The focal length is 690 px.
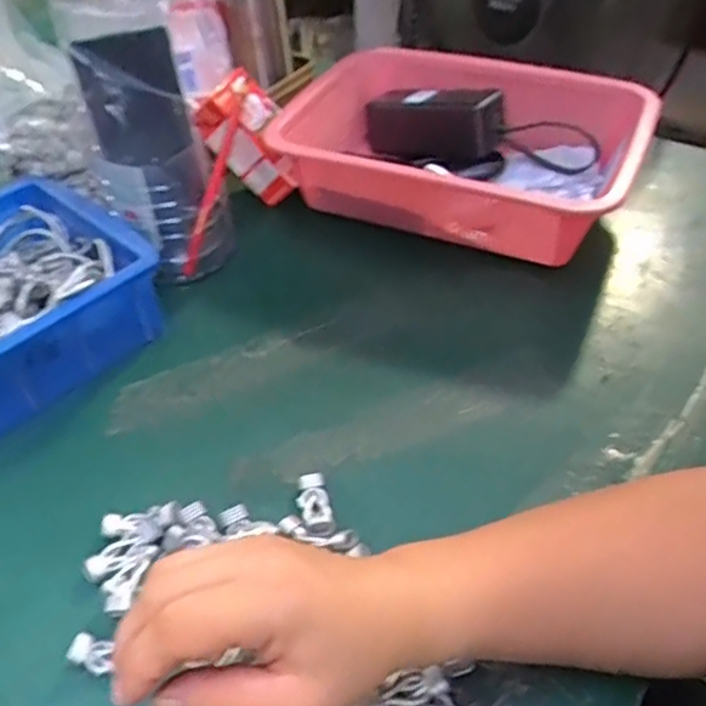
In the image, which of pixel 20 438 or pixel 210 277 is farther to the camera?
pixel 210 277

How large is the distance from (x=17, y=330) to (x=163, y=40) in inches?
9.29

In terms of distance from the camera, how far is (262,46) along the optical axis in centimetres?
69.0

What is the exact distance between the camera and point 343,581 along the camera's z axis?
10.68 inches

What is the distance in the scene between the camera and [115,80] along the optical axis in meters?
0.50

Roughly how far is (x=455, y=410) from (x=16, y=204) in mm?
384

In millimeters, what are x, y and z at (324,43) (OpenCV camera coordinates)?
(-79, -861, 1910)

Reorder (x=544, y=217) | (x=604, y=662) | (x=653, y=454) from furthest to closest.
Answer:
(x=544, y=217)
(x=653, y=454)
(x=604, y=662)

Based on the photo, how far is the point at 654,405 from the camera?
18.11 inches

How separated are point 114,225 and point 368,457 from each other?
261 millimetres

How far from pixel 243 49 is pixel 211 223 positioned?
0.23 meters

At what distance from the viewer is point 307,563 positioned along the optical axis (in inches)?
10.38

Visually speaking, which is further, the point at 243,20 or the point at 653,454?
the point at 243,20

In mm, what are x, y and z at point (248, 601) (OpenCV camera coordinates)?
(-38, 90, 249)

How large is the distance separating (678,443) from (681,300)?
14.7 centimetres

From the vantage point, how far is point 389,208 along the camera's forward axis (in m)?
0.58

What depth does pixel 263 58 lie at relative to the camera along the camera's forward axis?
70.0 centimetres

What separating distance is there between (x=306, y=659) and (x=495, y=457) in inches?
8.58

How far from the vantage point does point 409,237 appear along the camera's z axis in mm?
608

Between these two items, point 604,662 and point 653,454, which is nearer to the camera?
point 604,662

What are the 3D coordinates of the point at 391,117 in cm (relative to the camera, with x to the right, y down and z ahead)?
(3.7, -23.0, 66.9)

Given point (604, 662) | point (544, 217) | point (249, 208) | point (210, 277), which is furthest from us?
point (249, 208)

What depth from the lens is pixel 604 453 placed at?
0.43 meters
